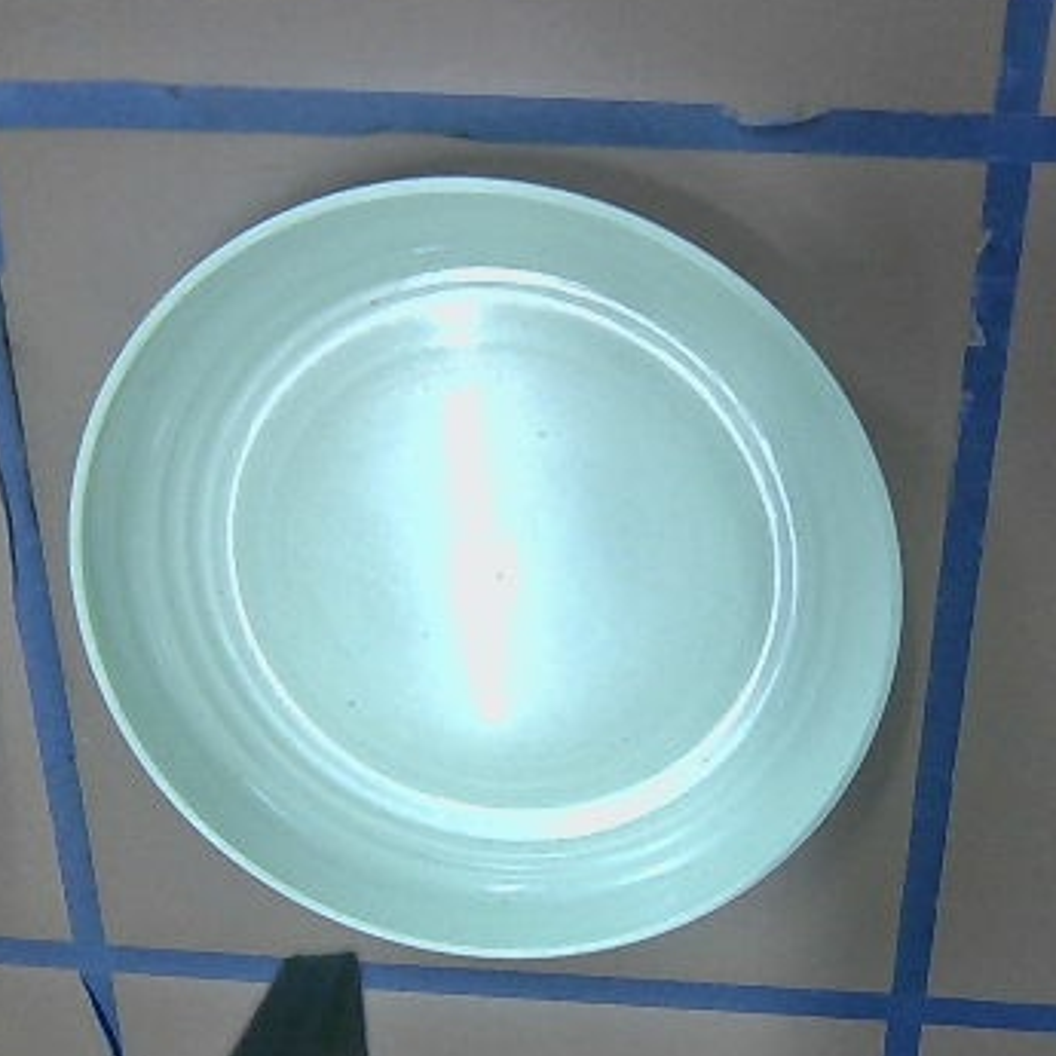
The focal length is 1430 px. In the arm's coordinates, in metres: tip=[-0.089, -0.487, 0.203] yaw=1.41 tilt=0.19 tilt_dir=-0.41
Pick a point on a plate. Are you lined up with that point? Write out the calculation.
Plate: at (491, 570)
Going straight down, the gripper lands at: (791, 491)
Gap right in the image ≈ -0.074 m
Gap up in the image ≈ -0.023 m
Image right, in the arm's axes = (cos(yaw), sin(yaw)) = (cos(1.41), sin(1.41)) = (0.160, 0.987)
Image up, in the arm's axes = (-sin(yaw), cos(yaw)) = (-0.987, 0.160)
Move = gap right × image right + gap up × image up = -0.074 × (0.160, 0.987) + (-0.023) × (-0.987, 0.160) = (0.011, -0.077) m
Target = tip + move = (-0.089, -0.487) + (0.011, -0.077) = (-0.078, -0.564) m
Length of the move = √(0.011² + (-0.077)²) = 0.078 m
Lined up (within 0.02 m)? 0.078 ≥ 0.02, so no
